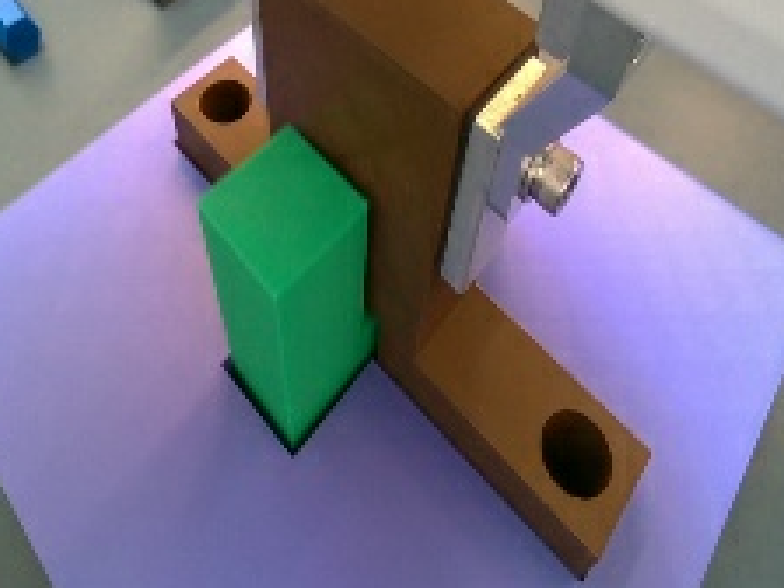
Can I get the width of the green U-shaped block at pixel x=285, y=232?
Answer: About 3.8 cm
